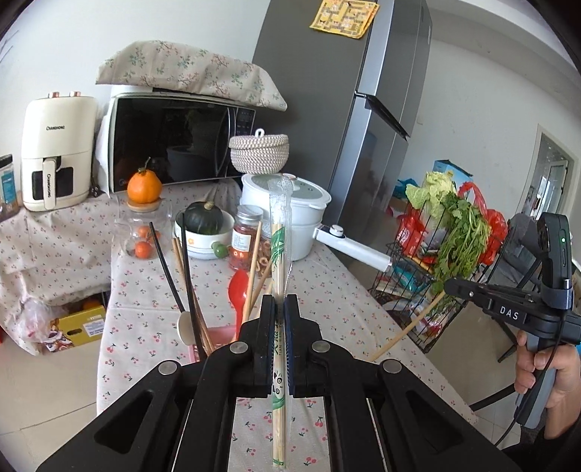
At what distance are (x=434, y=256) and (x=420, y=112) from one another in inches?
108.61

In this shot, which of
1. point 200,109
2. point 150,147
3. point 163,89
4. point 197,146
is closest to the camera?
point 163,89

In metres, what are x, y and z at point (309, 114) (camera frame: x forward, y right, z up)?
(0.766, 0.074, 0.448)

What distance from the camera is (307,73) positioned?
2.359 feet

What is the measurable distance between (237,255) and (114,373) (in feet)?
1.161

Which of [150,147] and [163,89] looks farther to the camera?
[150,147]

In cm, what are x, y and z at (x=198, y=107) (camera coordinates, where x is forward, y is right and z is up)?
(52.9, -24.7, 35.7)

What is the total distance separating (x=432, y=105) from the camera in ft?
7.172

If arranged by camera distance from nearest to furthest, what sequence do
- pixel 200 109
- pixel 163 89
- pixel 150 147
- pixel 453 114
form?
pixel 163 89 → pixel 150 147 → pixel 200 109 → pixel 453 114

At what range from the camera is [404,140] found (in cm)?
117.3

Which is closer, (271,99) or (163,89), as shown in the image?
(163,89)

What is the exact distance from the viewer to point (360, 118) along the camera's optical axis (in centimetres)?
66.4

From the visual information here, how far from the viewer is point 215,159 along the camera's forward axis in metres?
0.678

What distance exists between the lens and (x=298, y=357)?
0.213 ft

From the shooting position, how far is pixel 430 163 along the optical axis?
7.900 ft

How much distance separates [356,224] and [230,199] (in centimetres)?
56.1

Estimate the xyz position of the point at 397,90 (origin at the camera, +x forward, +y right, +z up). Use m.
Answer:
(0.748, 0.452, 0.606)

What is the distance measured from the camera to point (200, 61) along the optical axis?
0.432 m

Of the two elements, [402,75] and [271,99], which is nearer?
[271,99]

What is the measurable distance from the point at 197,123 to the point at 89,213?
39.2 cm

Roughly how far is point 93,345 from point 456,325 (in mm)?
1948

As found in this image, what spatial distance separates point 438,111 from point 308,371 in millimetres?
3265

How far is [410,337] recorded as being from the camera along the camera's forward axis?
584 millimetres
